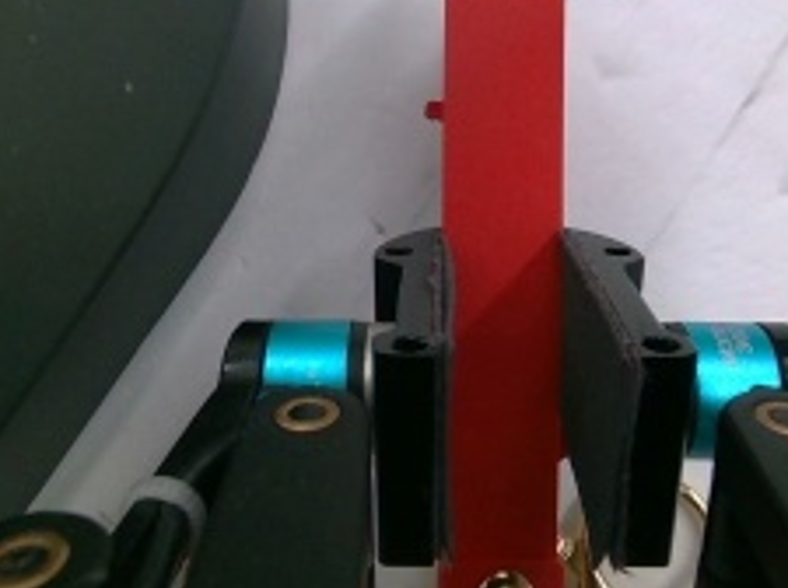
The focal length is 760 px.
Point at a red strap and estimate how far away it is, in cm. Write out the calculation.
Position in the image: (502, 99)
Edge pixels: (457, 295), (558, 295)
Size in pixels = 558 − 457 = 101 px
Real size ≈ 1.2 cm
Distance = focal length × real size ÷ size in pixels = 760 × 1.2 ÷ 101 = 9.0 cm
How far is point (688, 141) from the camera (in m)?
0.133
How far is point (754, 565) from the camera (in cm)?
6.8
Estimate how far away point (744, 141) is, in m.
0.133
